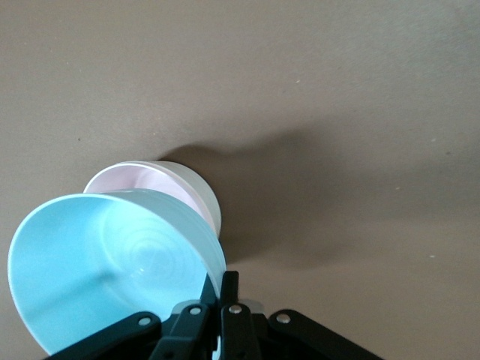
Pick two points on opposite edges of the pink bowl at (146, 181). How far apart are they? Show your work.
Real size ≈ 9.5 cm
Edges: (104, 169), (219, 207)
Size in the image = √((219 - 104)² + (207 - 169)²) = 121 px
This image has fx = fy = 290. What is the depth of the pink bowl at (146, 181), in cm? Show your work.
Depth = focal length · real size / size in the image = 290 · 9.5 / 121 = 22.8 cm
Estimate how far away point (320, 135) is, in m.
0.222
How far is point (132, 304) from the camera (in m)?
0.195
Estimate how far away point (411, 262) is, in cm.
23.1
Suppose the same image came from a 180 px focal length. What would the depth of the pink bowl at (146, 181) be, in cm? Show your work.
Depth = focal length · real size / size in the image = 180 · 9.5 / 121 = 14.1 cm
